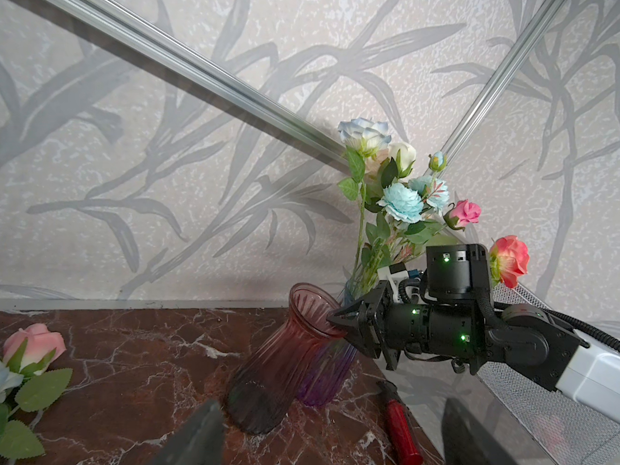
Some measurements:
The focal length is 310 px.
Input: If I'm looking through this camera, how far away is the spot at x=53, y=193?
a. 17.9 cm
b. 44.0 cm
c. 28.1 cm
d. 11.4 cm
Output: b
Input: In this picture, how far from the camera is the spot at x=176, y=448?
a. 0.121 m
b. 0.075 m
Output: b
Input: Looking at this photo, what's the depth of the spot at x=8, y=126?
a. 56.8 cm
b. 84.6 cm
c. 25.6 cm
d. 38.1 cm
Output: d
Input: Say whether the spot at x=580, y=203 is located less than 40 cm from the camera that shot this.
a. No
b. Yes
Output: a
